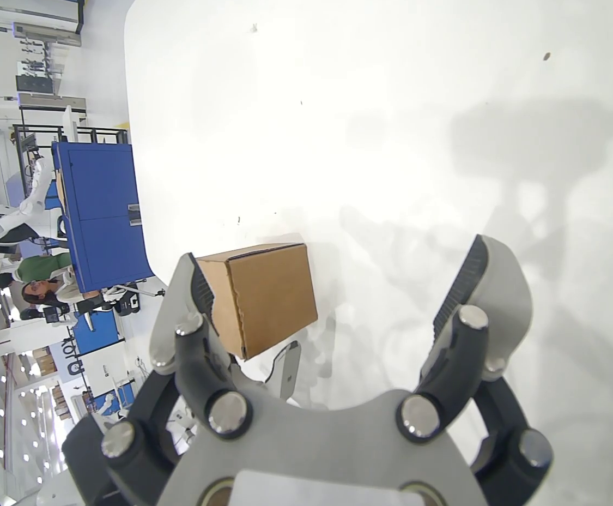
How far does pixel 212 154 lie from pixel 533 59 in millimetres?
341

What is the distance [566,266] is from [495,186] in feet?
0.18

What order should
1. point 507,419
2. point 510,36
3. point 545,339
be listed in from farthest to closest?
point 545,339
point 510,36
point 507,419

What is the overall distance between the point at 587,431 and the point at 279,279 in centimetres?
21.9

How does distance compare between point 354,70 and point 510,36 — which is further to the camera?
point 354,70

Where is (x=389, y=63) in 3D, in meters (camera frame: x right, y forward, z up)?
(0.057, 0.162, 0.127)

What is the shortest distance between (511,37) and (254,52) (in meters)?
0.23

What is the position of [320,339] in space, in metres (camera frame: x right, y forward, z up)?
(0.016, 0.271, -0.088)

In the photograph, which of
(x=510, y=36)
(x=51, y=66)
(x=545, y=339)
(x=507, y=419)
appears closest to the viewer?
(x=507, y=419)

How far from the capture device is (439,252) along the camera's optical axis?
16.8 centimetres

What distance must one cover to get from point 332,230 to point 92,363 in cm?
561.6

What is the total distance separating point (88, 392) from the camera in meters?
4.17

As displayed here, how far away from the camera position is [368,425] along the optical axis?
0.06m

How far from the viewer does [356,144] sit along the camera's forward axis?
7.61 inches

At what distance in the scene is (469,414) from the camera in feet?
0.58

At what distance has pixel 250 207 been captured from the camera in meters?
0.31

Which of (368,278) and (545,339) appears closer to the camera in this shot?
(545,339)

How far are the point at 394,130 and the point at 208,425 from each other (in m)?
0.18

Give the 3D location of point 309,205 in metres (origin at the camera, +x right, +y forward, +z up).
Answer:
(0.006, 0.241, 0.045)

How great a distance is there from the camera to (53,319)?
148.30 inches

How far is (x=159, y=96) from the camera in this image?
445 mm

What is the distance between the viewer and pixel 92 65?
3.58 metres

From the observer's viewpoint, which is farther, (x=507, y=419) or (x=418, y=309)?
(x=418, y=309)
